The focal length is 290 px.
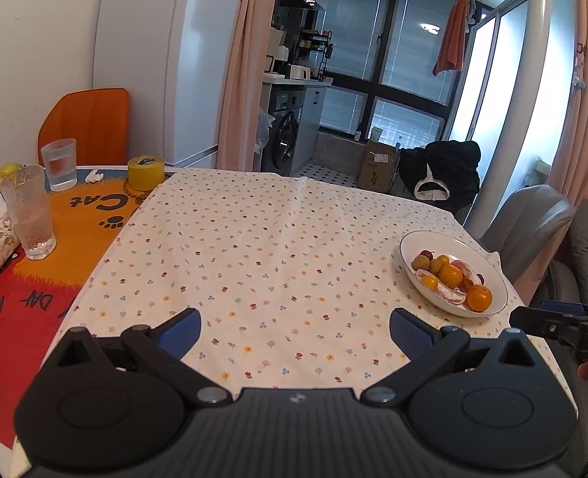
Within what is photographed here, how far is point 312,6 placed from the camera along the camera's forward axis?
6.048ft

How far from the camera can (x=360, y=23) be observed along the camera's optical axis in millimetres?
2256

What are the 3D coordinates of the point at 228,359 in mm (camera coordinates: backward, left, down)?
(-259, 64, 117)

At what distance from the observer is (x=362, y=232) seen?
51.8 cm

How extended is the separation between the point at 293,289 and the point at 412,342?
261 millimetres

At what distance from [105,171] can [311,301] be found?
556 millimetres

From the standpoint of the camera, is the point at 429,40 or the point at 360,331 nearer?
the point at 360,331

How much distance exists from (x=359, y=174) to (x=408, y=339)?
268.5cm

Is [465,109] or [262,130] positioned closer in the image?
[262,130]

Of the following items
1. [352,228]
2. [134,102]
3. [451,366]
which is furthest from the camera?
[134,102]

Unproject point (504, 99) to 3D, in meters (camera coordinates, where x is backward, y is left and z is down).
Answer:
(-1.182, -1.212, -0.810)

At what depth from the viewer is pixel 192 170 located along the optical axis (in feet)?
2.049

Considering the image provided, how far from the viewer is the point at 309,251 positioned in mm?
439

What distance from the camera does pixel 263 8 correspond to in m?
1.009

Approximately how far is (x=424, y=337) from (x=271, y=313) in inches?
9.65

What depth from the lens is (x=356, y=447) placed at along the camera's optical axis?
4.2cm

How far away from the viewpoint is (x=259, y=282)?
0.366 meters

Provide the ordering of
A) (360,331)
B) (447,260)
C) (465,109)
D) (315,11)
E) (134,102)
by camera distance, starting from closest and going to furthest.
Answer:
1. (360,331)
2. (447,260)
3. (134,102)
4. (465,109)
5. (315,11)

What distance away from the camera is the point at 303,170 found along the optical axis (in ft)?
8.960

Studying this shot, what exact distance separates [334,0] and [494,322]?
322.2 cm

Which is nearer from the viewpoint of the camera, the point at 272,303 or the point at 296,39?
the point at 272,303

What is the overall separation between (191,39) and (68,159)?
25.84 inches

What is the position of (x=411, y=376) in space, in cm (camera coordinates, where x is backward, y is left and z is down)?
(-6.5, -3.1, 3.6)
